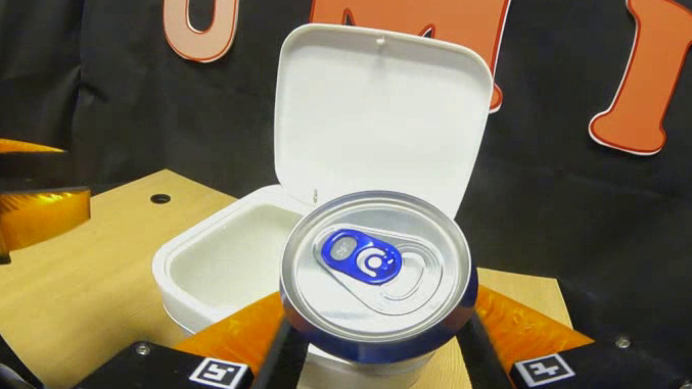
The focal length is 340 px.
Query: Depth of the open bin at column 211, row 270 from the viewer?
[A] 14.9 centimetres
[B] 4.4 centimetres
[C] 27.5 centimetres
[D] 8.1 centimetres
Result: C
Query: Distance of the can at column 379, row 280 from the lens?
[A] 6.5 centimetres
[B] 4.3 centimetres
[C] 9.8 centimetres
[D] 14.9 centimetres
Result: C
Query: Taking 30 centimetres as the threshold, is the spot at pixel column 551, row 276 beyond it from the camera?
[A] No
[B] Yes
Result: B
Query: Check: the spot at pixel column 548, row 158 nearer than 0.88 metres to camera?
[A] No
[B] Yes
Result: B
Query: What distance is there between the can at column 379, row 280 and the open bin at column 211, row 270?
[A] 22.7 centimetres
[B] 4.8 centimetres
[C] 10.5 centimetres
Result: A
